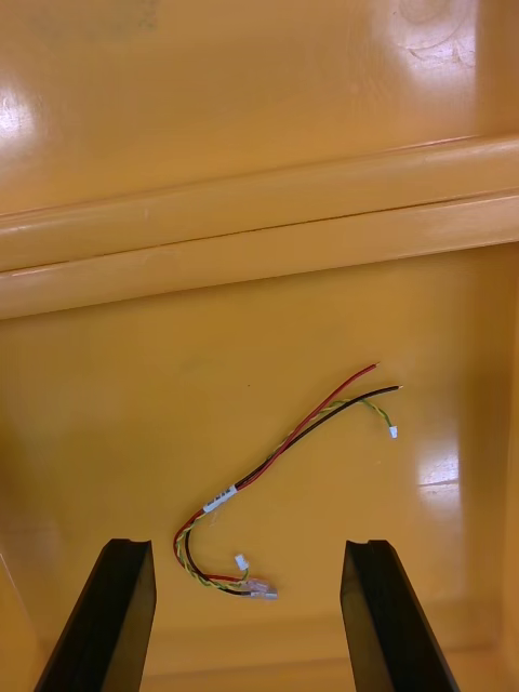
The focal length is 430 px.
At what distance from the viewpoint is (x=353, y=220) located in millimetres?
131

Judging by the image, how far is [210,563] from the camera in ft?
0.851

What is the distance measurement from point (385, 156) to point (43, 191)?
0.151 meters

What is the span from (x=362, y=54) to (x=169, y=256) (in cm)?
12.1

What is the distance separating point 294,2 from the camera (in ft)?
0.546

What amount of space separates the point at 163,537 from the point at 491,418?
198 mm

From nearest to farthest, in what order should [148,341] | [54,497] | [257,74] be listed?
[257,74], [148,341], [54,497]

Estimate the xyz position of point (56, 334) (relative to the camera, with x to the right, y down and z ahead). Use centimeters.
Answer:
(-9.7, -0.6, 21.3)

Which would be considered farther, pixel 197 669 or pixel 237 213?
pixel 197 669

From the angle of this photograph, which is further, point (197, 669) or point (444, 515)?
point (197, 669)

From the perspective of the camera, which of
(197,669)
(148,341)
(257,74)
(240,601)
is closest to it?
(257,74)

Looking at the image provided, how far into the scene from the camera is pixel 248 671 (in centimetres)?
28.6

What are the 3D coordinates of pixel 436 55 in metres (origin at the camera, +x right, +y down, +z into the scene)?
(0.076, -0.119, 0.173)

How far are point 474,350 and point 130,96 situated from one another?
0.199 meters

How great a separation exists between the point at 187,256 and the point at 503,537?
0.826 feet

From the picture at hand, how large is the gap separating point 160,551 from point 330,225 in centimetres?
21.9

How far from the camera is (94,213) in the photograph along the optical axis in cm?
13.1

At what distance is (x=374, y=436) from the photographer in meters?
0.230

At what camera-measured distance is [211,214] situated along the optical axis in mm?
131

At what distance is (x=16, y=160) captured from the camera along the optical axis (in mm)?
186

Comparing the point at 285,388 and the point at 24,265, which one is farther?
the point at 285,388

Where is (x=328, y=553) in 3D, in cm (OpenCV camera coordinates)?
(4.7, 12.5, 25.6)

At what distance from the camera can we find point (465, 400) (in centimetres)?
22.3
